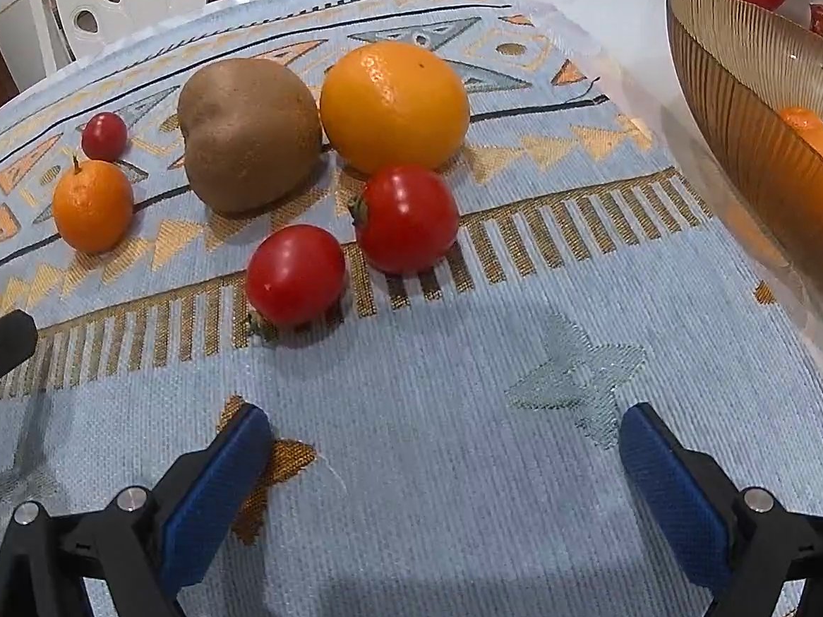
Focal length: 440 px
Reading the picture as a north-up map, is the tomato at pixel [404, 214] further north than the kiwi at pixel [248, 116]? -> no
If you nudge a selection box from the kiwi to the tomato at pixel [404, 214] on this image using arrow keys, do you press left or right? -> right
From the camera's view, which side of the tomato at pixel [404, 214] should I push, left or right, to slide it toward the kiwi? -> right
